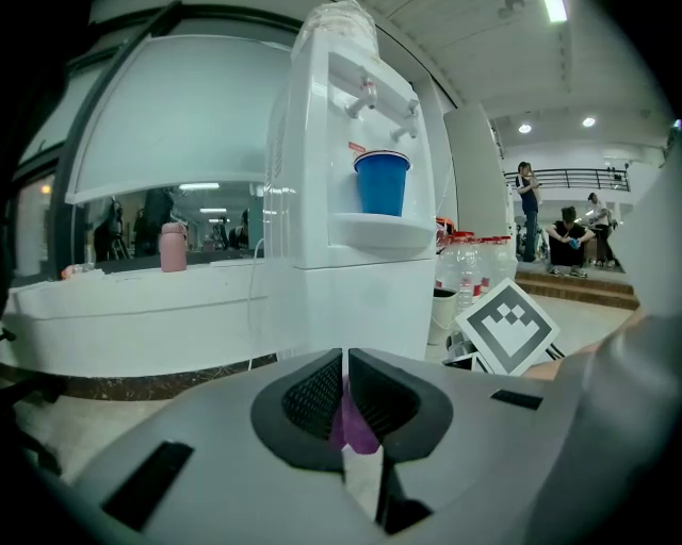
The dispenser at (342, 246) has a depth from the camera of 174 millimetres.
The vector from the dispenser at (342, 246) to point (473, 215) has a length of 1469 millimetres.
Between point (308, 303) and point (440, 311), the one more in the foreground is point (308, 303).
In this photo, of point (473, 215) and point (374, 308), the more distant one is point (473, 215).
